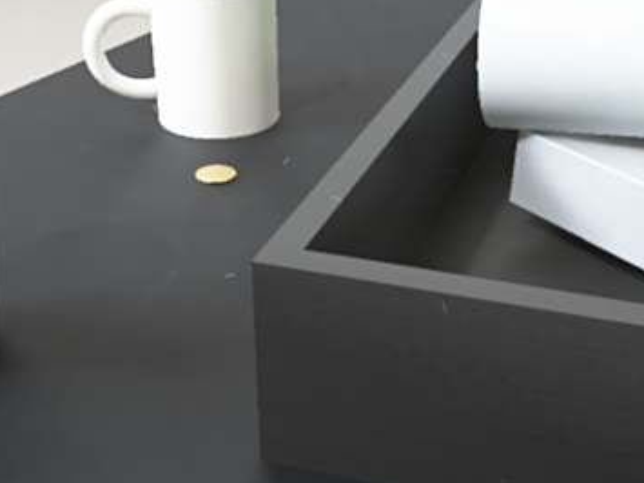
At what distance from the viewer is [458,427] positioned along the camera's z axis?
354mm

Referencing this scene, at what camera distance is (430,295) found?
0.34m

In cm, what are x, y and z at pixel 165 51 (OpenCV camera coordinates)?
(-8.2, -9.9, 62.9)

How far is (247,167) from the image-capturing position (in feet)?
1.98

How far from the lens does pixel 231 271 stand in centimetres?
50.5

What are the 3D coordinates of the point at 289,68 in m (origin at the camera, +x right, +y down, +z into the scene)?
(-0.020, -0.108, 0.743)

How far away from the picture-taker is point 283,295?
354 mm

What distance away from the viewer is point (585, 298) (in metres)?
0.33

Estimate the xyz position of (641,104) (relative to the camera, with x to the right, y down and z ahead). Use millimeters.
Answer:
(127, -54, 465)

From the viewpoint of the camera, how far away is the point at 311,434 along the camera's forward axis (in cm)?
37.5

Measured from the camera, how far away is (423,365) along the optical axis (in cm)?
34.8

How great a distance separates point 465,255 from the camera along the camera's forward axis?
0.51 metres
